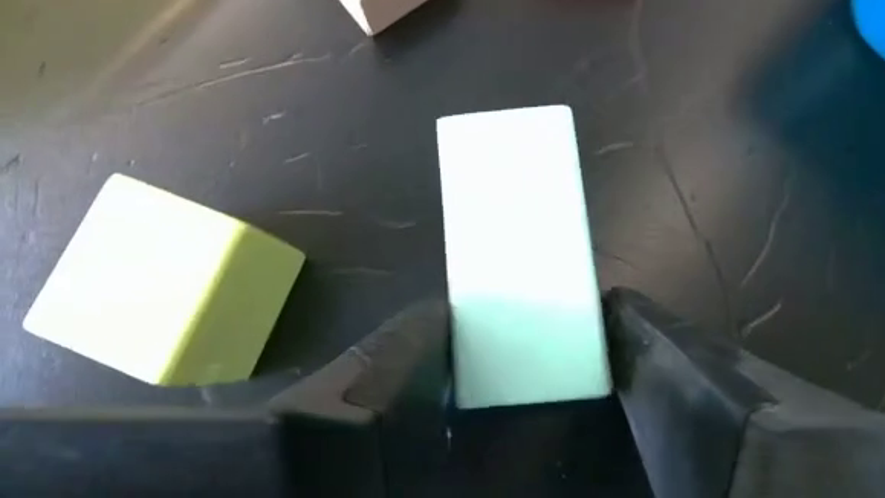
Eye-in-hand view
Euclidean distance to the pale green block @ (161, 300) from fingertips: 7.1 centimeters
